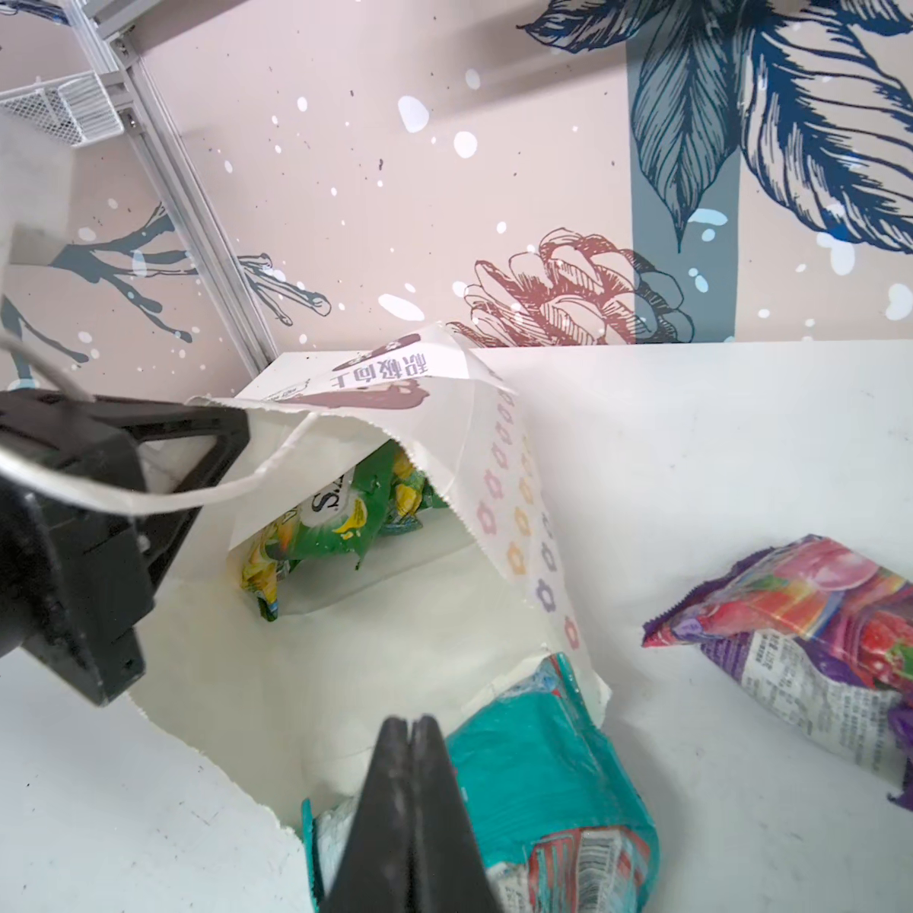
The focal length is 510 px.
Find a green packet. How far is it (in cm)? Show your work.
Position in the image: (333, 524)
Endpoints: (246, 590), (391, 487)
Size in the image = √((391 − 246)² + (590 − 487)²) = 178 px
Actual size ≈ 12.6 cm
Distance from the camera = focal length × actual size / size in the image = 510 × 12.6 / 178 = 36.1 cm
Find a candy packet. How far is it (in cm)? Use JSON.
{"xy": [896, 679], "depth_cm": 18.0}
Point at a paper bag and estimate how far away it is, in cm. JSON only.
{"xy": [415, 635], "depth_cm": 34.3}
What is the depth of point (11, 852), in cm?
31.3
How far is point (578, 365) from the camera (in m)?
0.524
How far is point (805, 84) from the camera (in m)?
0.375
